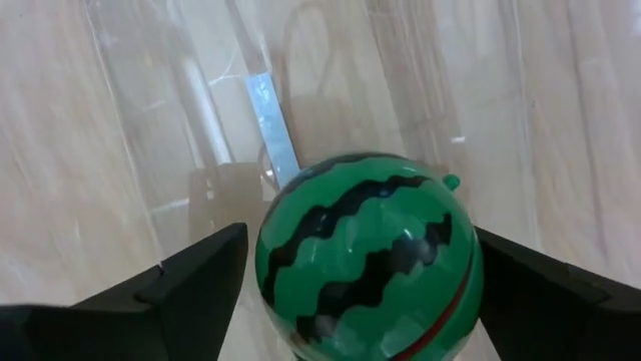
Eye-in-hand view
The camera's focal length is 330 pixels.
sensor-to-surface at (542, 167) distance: 12.6 centimetres
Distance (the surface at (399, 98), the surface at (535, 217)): 7.3 centimetres
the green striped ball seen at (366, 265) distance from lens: 6.9 centimetres
